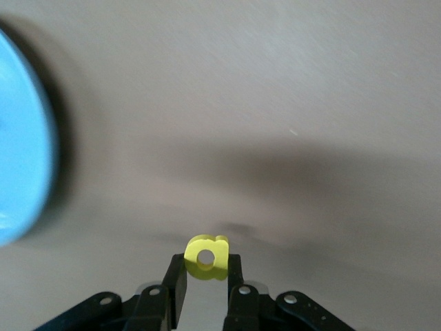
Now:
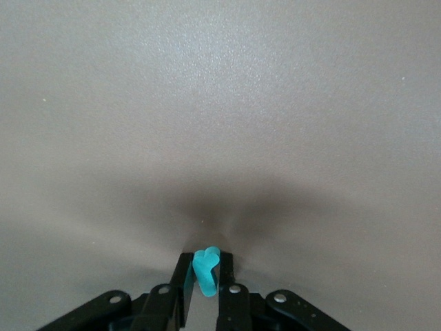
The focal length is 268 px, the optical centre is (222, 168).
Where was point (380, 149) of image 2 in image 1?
out of view
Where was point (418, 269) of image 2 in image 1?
out of view
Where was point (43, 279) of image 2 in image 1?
out of view
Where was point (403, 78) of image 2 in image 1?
out of view
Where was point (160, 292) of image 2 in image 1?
on the gripper
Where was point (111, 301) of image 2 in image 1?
on the gripper
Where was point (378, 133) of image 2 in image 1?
out of view
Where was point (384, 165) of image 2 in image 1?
out of view
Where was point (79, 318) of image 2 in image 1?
on the gripper
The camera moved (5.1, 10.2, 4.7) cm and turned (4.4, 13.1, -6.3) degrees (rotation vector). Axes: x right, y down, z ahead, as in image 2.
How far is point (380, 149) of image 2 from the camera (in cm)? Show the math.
Match in image 1: out of view, so can't triangulate
Estimated depth ≈ 14.4 cm
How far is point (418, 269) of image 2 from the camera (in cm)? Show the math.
Match in image 1: out of view, so can't triangulate
Estimated depth ≈ 15.4 cm
